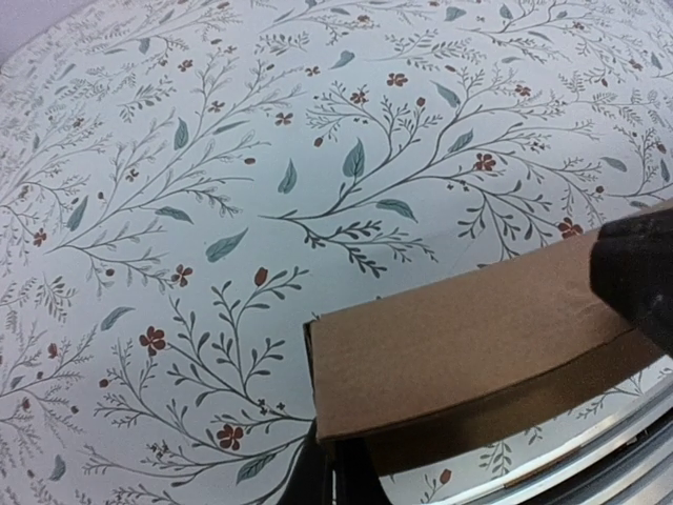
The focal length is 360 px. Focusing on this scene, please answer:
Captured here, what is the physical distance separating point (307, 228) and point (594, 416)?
0.701 ft

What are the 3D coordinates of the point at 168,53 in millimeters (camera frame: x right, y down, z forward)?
(-169, -199, 306)

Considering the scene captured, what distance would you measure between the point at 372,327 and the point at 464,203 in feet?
0.474

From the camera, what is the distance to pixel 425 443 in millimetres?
90

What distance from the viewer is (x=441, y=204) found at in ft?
0.707

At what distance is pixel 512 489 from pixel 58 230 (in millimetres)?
382

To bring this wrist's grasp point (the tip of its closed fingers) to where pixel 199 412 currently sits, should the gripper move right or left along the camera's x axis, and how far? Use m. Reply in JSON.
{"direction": "left", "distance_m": 0.079}

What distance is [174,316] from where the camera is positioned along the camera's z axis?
207mm

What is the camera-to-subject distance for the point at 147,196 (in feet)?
0.793

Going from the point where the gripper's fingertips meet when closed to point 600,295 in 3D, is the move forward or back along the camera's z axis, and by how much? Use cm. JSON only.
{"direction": "back", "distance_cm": 2.6}

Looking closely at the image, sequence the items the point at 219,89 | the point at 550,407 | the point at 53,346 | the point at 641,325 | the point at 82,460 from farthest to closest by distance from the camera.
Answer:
the point at 219,89, the point at 53,346, the point at 82,460, the point at 550,407, the point at 641,325

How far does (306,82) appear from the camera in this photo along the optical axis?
264 mm

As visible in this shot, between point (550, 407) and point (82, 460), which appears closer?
point (550, 407)

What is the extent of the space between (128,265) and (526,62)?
36.0 cm

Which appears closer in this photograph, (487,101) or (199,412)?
(199,412)

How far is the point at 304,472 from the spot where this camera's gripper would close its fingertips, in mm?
31

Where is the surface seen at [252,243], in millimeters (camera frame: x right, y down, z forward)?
(-50, -2, 219)

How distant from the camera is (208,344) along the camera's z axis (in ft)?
0.652

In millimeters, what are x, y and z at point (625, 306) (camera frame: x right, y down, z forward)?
(64, 13, 60)

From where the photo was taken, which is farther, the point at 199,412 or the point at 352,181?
the point at 352,181

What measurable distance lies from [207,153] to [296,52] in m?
0.121

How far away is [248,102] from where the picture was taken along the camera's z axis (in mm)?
263

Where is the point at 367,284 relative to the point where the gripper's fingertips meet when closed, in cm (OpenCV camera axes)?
(1.9, -3.1, 11.0)

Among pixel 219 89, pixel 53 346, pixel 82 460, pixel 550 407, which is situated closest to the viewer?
pixel 550 407

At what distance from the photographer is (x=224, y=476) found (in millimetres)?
170

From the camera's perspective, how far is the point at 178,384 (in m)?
0.192

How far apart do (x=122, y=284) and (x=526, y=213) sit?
27.5 cm
